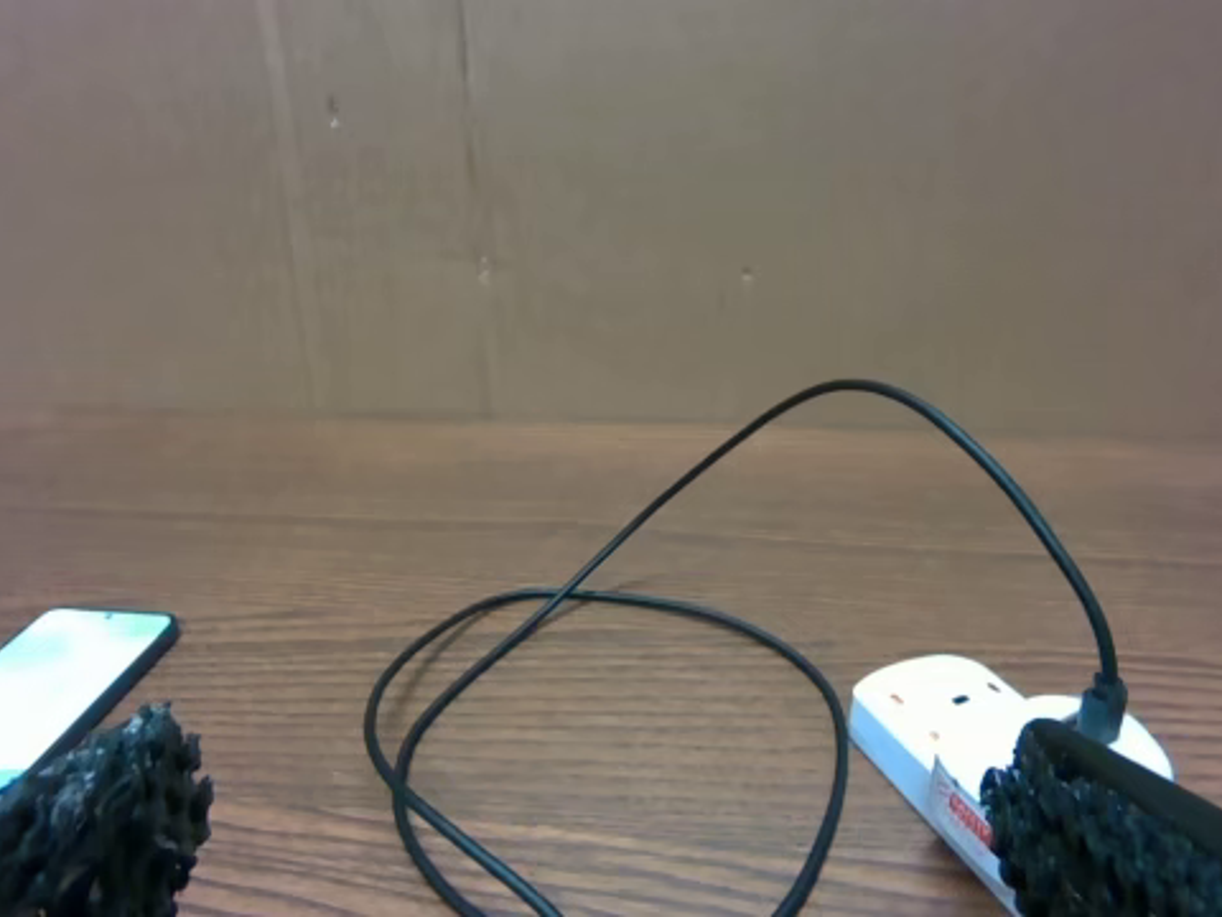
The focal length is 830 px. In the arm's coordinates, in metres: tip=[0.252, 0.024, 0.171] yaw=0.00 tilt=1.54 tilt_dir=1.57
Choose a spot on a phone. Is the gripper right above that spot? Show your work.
Phone: at (11, 717)
Spot straight below the gripper: below the picture
Gap right in the picture ≈ -0.264 m
Gap up in the picture ≈ 0.193 m
Picture right, in the arm's axes = (cos(yaw), sin(yaw)) = (cos(0.00), sin(0.00)) = (1.000, 0.000)
Picture up, in the arm's axes = (-sin(yaw), cos(yaw)) = (0.000, 1.000)
Move = gap right × picture right + gap up × picture up = -0.264 × (1.000, 0.000) + 0.193 × (0.000, 1.000) = (-0.264, 0.193) m
Target = tip + move = (0.252, 0.024) + (-0.264, 0.193) = (-0.012, 0.217) m
Length of the move = √((-0.264)² + 0.193²) = 0.327 m
Lined up (within 0.02 m)? 0.327 ≥ 0.02, so no
